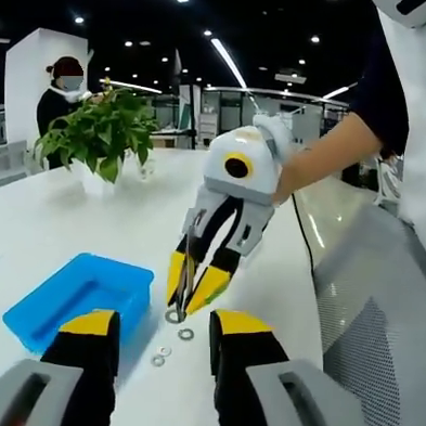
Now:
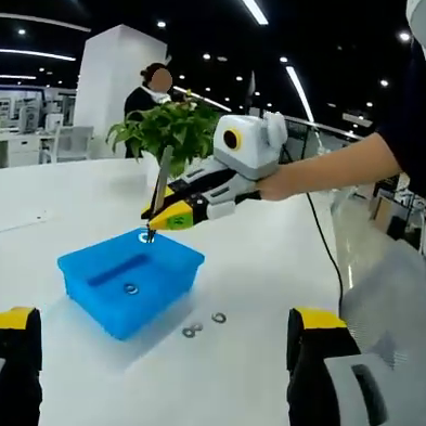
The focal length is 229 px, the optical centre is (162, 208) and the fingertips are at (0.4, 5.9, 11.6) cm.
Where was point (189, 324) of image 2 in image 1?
[157, 350]
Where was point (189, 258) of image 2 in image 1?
[138, 277]
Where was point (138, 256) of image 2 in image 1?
[86, 284]
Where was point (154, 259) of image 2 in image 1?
[103, 284]
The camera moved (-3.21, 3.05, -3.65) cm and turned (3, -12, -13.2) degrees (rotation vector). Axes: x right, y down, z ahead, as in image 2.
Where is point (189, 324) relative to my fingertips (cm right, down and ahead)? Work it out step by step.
Match in image 1: (157, 350)
Lens distortion: too large to triangulate
Estimated depth ≈ 25.3 cm
Right of the camera ≈ 3.2 cm
Down from the camera ≈ 14.2 cm
Offset = (right, down, depth) − fingertips = (3.2, 14.2, 25.3) − (0.4, 5.9, 11.6) = (2.8, 8.3, 13.7) cm
Between the fingers? no
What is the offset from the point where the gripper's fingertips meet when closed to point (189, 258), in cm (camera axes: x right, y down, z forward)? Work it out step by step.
Match in image 1: (138, 277)
Lens distortion: small
With the camera's turn undone = (138, 277) rotated by (-3, 12, 13.2) degrees = (169, 288)
Parallax in y = 288 − 258 = 30 px
Pixels from centre = 288 − 208 = 80 px
Depth = (focal length × move down − pixels from centre × move ahead) ÷ parallax = (229 × 3.05 − 80 × (-3.65)) ÷ 30 = (698.45 − (-292)) ÷ 30 = 990.45 ÷ 30 = 33.0 cm
Right of the camera ≈ 3.9 cm
Down from the camera ≈ 7.4 cm
Offset = (right, down, depth) − fingertips = (3.9, 7.4, 33.0) − (0.4, 5.9, 11.6) = (3.5, 1.5, 21.4) cm
Between the fingers? no
